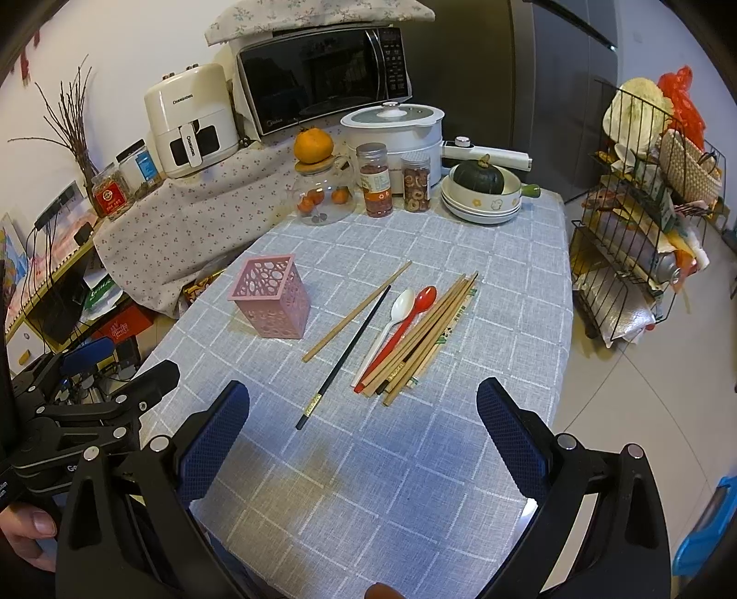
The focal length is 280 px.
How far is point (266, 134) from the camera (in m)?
0.590
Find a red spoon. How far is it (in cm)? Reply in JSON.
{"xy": [426, 298], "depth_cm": 40.2}
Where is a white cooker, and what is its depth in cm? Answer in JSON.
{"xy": [405, 127], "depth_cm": 47.6}
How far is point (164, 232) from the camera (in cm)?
63.1
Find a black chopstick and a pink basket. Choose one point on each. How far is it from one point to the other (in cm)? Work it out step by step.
Black chopstick: pixel (336, 369), depth ≈ 36.0 cm
Pink basket: pixel (277, 313), depth ≈ 35.2 cm
Difference in the image plane ≈ 10.5 cm
Depth difference = 36.0 - 35.2 = 0.8 cm
Straight-line distance = √(difference in the image plane² + depth difference²) = √(10.5² + 0.8²) = 10.5 cm
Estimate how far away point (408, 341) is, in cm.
36.9
